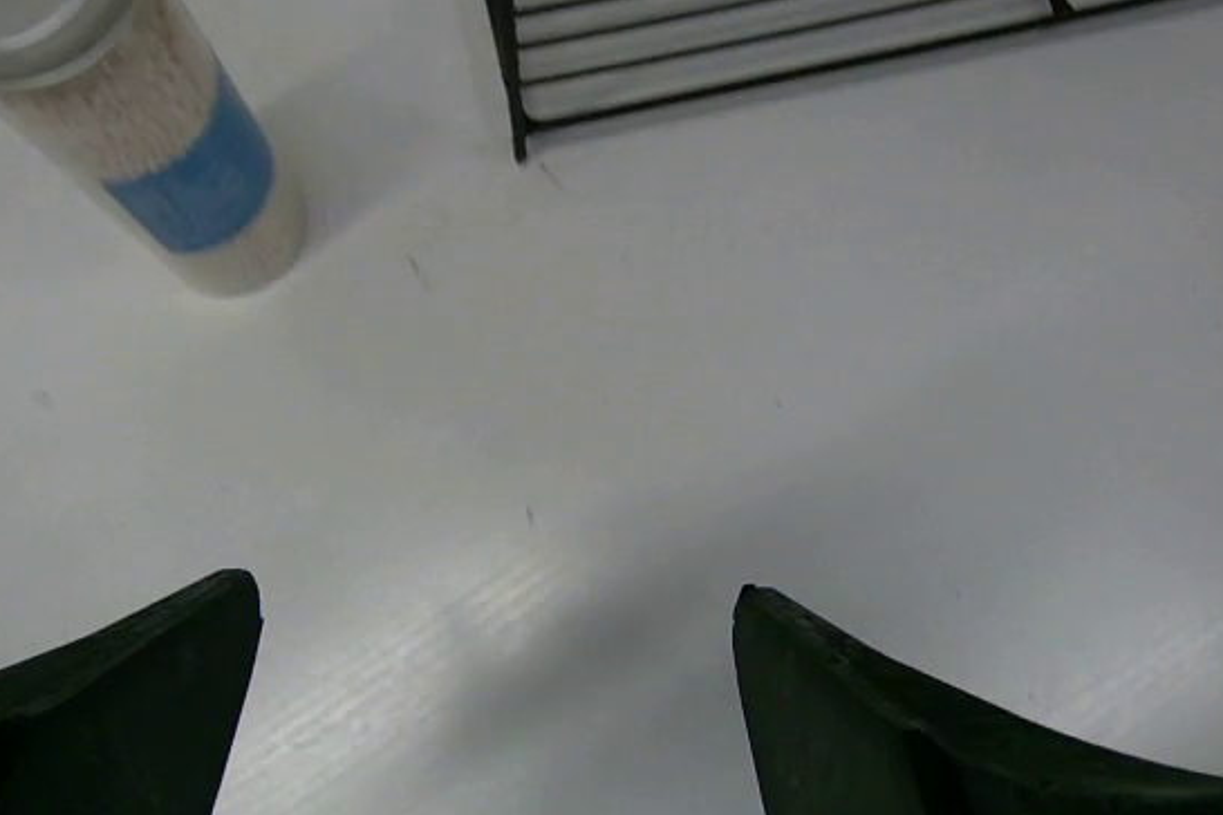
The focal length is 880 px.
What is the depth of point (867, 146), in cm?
34.1
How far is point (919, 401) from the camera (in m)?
0.33
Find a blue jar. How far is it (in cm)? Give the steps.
Position in the image: (122, 130)
Edges: (46, 153), (180, 1)
Size in the image = √((180 - 46)² + (153 - 1)²) = 203 px
Actual size ≈ 5.5 cm
Depth = focal length · actual size / size in the image = 880 · 5.5 / 203 = 23.8 cm
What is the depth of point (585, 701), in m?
0.31
